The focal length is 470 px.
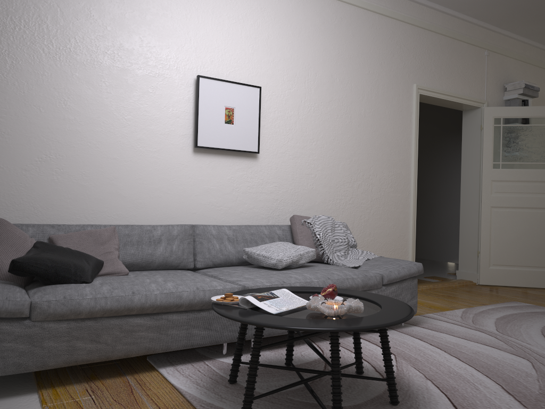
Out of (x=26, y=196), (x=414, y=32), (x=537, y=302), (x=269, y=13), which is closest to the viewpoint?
(x=26, y=196)

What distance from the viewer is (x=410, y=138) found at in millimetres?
5137

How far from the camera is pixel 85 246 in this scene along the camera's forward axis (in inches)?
116

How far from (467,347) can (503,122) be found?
3561mm

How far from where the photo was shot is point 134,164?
3538 mm

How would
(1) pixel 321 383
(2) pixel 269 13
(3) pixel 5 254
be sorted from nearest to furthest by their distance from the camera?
(1) pixel 321 383, (3) pixel 5 254, (2) pixel 269 13

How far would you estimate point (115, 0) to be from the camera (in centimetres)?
345

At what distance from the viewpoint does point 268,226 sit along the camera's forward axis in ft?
12.6

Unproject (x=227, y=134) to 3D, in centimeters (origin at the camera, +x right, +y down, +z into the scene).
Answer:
(-53, -58, 388)

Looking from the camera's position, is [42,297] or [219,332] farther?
[219,332]

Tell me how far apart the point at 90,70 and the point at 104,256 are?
1.38 meters

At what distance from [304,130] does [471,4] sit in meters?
2.58

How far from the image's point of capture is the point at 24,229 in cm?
288

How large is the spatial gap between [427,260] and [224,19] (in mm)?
6084

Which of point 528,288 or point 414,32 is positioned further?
point 528,288

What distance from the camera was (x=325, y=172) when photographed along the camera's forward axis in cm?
452

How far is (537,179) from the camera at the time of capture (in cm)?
561

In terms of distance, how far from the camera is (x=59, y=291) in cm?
233

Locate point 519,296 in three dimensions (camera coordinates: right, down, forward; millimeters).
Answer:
(2442, 982, 5042)

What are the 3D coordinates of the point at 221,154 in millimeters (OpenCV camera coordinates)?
(-584, -422, 3918)

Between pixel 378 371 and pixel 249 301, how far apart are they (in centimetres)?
92

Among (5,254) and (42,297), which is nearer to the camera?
(42,297)

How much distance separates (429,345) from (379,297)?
93 centimetres
